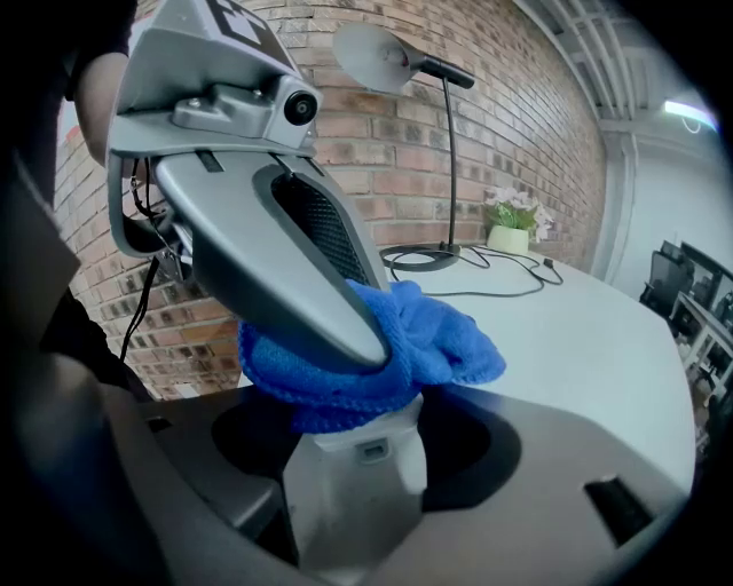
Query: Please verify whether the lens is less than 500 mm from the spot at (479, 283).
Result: Yep.
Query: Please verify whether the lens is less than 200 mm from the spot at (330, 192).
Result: Yep.
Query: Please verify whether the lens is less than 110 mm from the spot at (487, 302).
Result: Nope.
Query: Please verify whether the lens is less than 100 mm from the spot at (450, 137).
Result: Nope.
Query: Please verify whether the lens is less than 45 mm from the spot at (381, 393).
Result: Nope.
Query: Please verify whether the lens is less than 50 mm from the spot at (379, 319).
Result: Nope.
